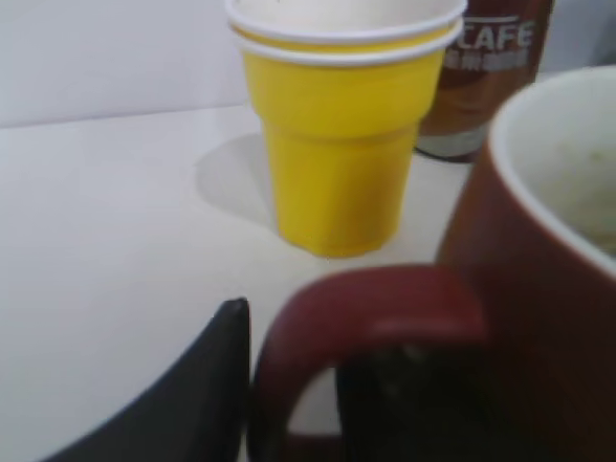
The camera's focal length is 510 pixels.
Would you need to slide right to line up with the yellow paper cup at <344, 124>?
yes

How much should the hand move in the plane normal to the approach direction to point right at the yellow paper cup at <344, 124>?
0.6 inches to the right / 1.7 inches up

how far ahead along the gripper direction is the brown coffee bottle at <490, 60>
4.4 inches

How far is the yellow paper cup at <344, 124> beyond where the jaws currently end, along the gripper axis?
1.8 inches

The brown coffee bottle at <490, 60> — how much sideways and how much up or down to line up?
3.1 inches to the right / 2.1 inches up

